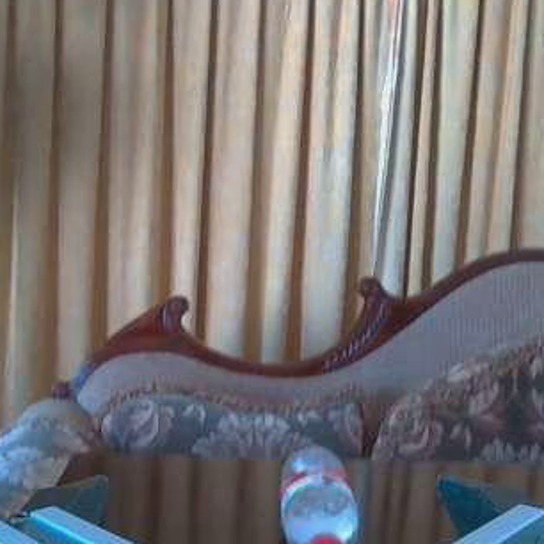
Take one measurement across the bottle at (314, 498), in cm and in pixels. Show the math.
True span ≈ 6.2 cm
Edges: (281, 498), (354, 498)
Span in pixels = 354 - 281 = 73 px
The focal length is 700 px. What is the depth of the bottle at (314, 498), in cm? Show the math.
Distance = focal length · true span / span in pixels = 700 · 6.2 / 73 = 59.5 cm
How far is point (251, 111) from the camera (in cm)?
248.1
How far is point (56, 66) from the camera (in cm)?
242.8
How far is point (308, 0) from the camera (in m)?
2.453
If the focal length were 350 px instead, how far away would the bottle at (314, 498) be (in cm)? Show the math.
Distance = focal length · true span / span in pixels = 350 · 6.2 / 73 = 29.7 cm
